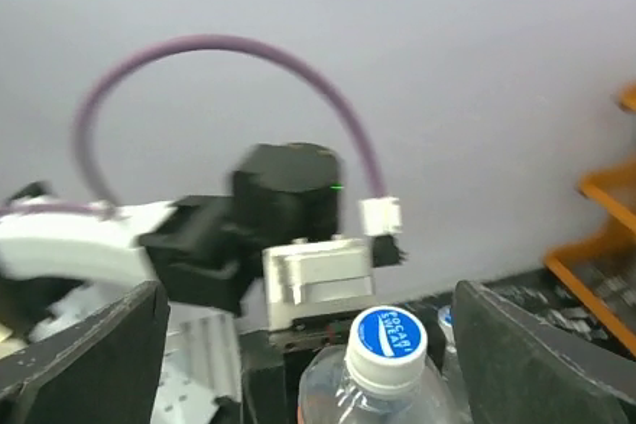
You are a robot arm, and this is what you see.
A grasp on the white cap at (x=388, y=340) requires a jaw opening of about 2.8 cm.
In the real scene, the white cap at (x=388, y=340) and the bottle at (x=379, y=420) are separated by 3.2 cm, point to point.
